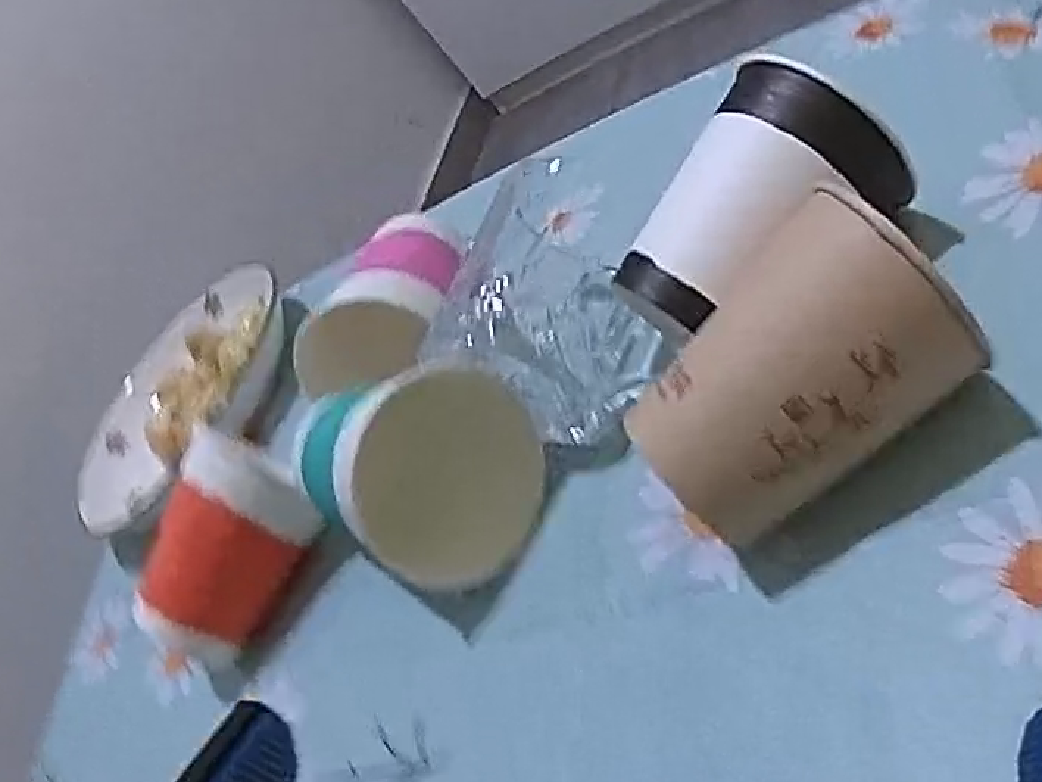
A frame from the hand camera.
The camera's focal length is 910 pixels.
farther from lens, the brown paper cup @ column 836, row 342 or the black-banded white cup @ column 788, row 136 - the black-banded white cup
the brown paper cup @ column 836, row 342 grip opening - 5.6 centimeters
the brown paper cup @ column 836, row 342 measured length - 8.9 centimeters
